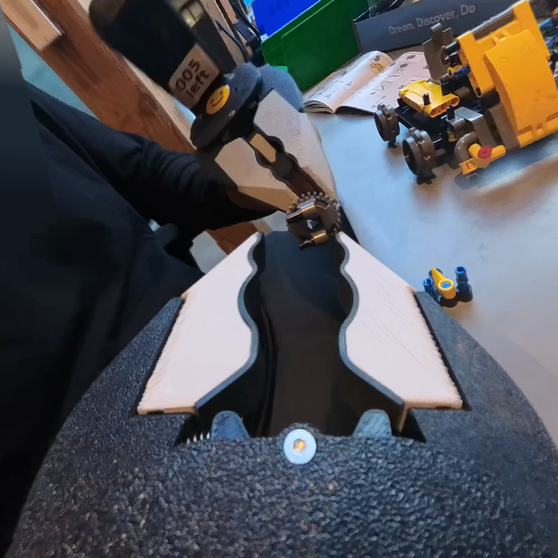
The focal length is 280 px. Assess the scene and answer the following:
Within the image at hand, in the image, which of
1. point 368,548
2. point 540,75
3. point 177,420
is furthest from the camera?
point 540,75

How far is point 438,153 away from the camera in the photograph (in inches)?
9.05

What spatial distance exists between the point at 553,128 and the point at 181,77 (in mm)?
251

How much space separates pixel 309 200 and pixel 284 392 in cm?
19.5

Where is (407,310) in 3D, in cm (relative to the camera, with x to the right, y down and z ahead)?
(4.0, 1.0, 8.5)

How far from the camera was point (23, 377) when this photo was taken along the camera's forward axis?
194mm

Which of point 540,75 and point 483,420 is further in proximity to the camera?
point 540,75

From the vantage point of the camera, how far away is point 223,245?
122.6cm

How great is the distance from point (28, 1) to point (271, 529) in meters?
1.073

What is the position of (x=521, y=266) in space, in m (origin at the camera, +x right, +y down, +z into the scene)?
(0.130, -0.007, 0.140)

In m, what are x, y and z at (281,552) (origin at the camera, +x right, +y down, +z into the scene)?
(0.001, 0.038, 0.042)

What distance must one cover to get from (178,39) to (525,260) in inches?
9.98

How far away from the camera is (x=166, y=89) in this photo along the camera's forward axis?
0.209m

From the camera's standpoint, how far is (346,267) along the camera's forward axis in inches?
4.16

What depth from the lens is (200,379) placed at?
0.071 m

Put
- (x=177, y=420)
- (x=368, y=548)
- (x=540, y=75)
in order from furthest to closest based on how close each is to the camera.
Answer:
(x=540, y=75)
(x=177, y=420)
(x=368, y=548)

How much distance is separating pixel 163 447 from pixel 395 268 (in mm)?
166

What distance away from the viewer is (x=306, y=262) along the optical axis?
1.251 ft

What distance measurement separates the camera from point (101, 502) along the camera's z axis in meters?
0.049

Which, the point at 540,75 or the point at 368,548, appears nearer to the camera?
the point at 368,548

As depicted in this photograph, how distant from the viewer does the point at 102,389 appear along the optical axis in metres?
0.071

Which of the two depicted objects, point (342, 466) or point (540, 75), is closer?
point (342, 466)

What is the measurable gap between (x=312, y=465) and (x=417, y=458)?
18mm
